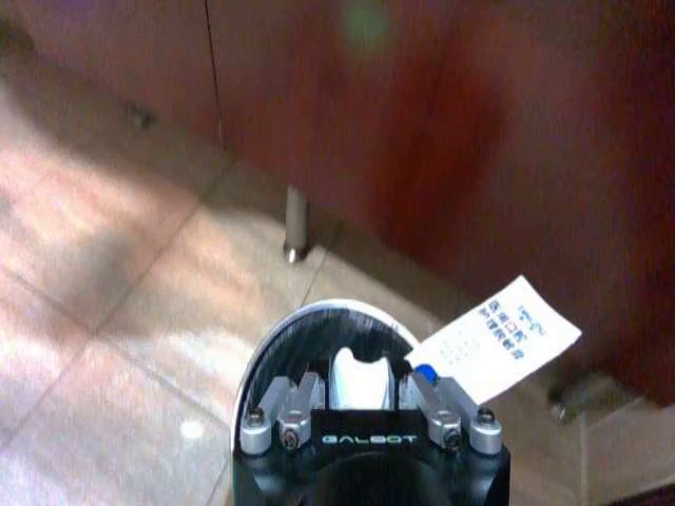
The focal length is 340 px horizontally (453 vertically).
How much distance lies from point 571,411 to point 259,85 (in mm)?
715

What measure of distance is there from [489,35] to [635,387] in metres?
0.457

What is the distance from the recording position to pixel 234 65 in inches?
19.37

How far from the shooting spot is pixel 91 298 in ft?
2.117

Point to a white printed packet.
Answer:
(495,339)

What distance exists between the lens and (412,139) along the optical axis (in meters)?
0.441

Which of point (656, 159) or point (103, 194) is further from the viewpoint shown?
point (103, 194)

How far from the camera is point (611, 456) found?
589 mm

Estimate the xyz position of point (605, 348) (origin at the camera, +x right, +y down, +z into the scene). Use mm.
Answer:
(384, 95, 492)

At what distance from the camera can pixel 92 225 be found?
71.5 centimetres

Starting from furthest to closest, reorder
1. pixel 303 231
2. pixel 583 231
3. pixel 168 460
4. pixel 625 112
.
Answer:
pixel 303 231 > pixel 168 460 > pixel 583 231 > pixel 625 112

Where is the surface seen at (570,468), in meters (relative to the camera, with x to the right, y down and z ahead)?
(0.431, 0.292, 0.638)

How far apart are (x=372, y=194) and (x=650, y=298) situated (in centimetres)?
36.6

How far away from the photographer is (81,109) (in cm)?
85.8

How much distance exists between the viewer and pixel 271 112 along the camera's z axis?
20.15 inches

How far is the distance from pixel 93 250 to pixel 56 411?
0.800 ft

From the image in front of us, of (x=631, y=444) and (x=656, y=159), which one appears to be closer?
(x=656, y=159)

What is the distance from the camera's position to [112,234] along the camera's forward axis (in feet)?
2.335
